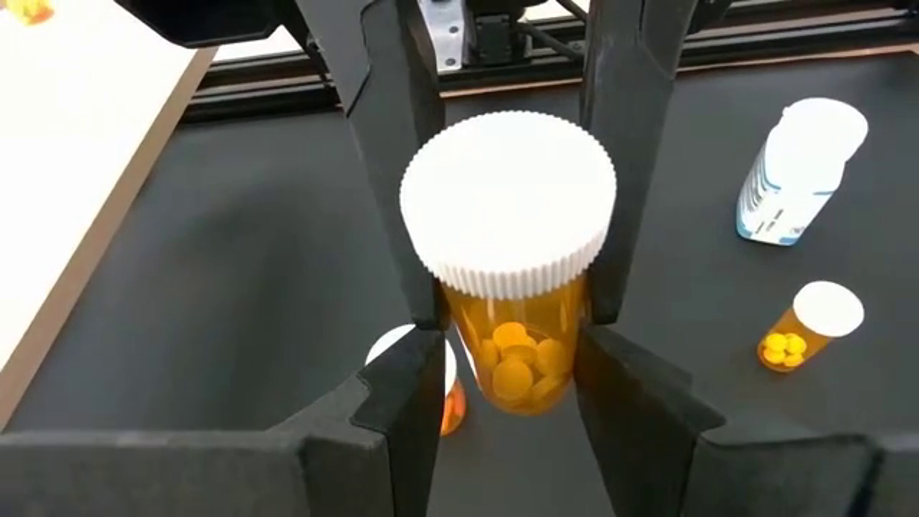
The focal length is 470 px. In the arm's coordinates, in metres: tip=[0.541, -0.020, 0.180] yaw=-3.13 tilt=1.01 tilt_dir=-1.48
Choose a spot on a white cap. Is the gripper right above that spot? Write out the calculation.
White cap: pixel (509, 181)
Where the gripper would land: (506, 344)
Offset right in the image ~ 0.004 m
Offset up in the image ~ -0.008 m (measured in the arm's xy plane; from this camera angle, the point appears above the landing spot)
Image right, in the arm's axes = (cos(yaw), sin(yaw)) = (cos(-3.13), sin(-3.13)) = (-1.000, -0.012)
Image up, in the arm's axes = (-sin(yaw), cos(yaw)) = (0.012, -1.000)
Move = offset right * image right + offset up * image up = 0.004 * (-1.000, -0.012) + (-0.008) * (0.012, -1.000) = (-0.004, 0.008) m
Goal = tip + move = (0.541, -0.020) + (-0.004, 0.008) = (0.537, -0.012) m
Length of the move = sqrt((-0.004)**2 + 0.008**2) = 0.009 m
Lined up (within 0.02 m)? 0.009 < 0.02, so yes
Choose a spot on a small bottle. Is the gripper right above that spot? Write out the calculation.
Small bottle: pixel (824, 315)
Where the gripper would land: (506, 344)
Offset right in the image ~ 0.147 m
Offset up in the image ~ 0.061 m
Image right, in the arm's axes = (cos(yaw), sin(yaw)) = (cos(-3.13), sin(-3.13)) = (-1.000, -0.012)
Image up, in the arm's axes = (-sin(yaw), cos(yaw)) = (0.012, -1.000)
Move = offset right * image right + offset up * image up = 0.147 * (-1.000, -0.012) + 0.061 * (0.012, -1.000) = (-0.146, -0.063) m
Goal = tip + move = (0.541, -0.020) + (-0.146, -0.063) = (0.395, -0.083) m
Length of the move = sqrt((-0.146)**2 + (-0.063)**2) = 0.159 m
Lined up (within 0.02 m)? 0.159 >= 0.02, so no
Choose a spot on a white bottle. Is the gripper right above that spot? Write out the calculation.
White bottle: pixel (819, 135)
Where the gripper would land: (506, 344)
Offset right in the image ~ 0.174 m
Offset up in the image ~ 0.155 m
Image right, in the arm's axes = (cos(yaw), sin(yaw)) = (cos(-3.13), sin(-3.13)) = (-1.000, -0.012)
Image up, in the arm's axes = (-sin(yaw), cos(yaw)) = (0.012, -1.000)
Move = offset right * image right + offset up * image up = 0.174 * (-1.000, -0.012) + 0.155 * (0.012, -1.000) = (-0.172, -0.157) m
Goal = tip + move = (0.541, -0.020) + (-0.172, -0.157) = (0.369, -0.177) m
Length of the move = sqrt((-0.172)**2 + (-0.157)**2) = 0.233 m
Lined up (within 0.02 m)? 0.233 >= 0.02, so no
